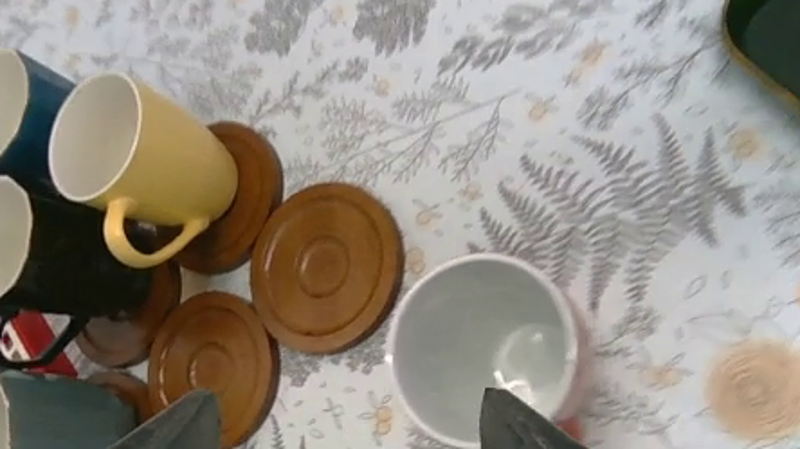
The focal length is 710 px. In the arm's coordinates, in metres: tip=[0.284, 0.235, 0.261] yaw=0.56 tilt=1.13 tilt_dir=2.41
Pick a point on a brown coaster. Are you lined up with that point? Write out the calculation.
Brown coaster: pixel (328, 249)
Going straight down, the gripper lands at: (602, 429)
Gap right in the picture ≈ -0.159 m
Gap up in the picture ≈ 0.114 m
Picture right, in the arm's axes = (cos(yaw), sin(yaw)) = (cos(0.56), sin(0.56)) = (0.847, 0.531)
Picture up, in the arm's axes = (-sin(yaw), cos(yaw)) = (-0.531, 0.847)
Move = gap right × picture right + gap up × picture up = -0.159 × (0.847, 0.531) + 0.114 × (-0.531, 0.847) = (-0.195, 0.012) m
New position = tip + move = (0.284, 0.235) + (-0.195, 0.012) = (0.089, 0.247) m
Distance to move = √((-0.195)² + 0.012²) = 0.195 m
Lined up (within 0.02 m)? 0.195 ≥ 0.02, so no
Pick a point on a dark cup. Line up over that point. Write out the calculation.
Dark cup: pixel (27, 249)
Going straight down, the gripper lands at: (602, 429)
Gap right in the picture ≈ -0.298 m
Gap up in the picture ≈ 0.106 m
Picture right, in the arm's axes = (cos(yaw), sin(yaw)) = (cos(0.56), sin(0.56)) = (0.847, 0.531)
Picture up, in the arm's axes = (-sin(yaw), cos(yaw)) = (-0.531, 0.847)
Move = gap right × picture right + gap up × picture up = -0.298 × (0.847, 0.531) + 0.106 × (-0.531, 0.847) = (-0.309, -0.068) m
New position = tip + move = (0.284, 0.235) + (-0.309, -0.068) = (-0.025, 0.167) m
Distance to move = √((-0.309)² + (-0.068)²) = 0.316 m
Lined up before the move (within 0.02 m)? 0.316 ≥ 0.02, so no
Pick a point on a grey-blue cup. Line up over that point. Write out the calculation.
Grey-blue cup: pixel (8, 430)
Going straight down, the gripper lands at: (602, 429)
Gap right in the picture ≈ -0.306 m
Gap up in the picture ≈ -0.001 m
Picture right, in the arm's axes = (cos(yaw), sin(yaw)) = (cos(0.56), sin(0.56)) = (0.847, 0.531)
Picture up, in the arm's axes = (-sin(yaw), cos(yaw)) = (-0.531, 0.847)
Move = gap right × picture right + gap up × picture up = -0.306 × (0.847, 0.531) + (-0.001) × (-0.531, 0.847) = (-0.259, -0.163) m
New position = tip + move = (0.284, 0.235) + (-0.259, -0.163) = (0.025, 0.072) m
Distance to move = √((-0.259)² + (-0.163)²) = 0.306 m
Lined up before the move (within 0.02 m)? 0.306 ≥ 0.02, so no
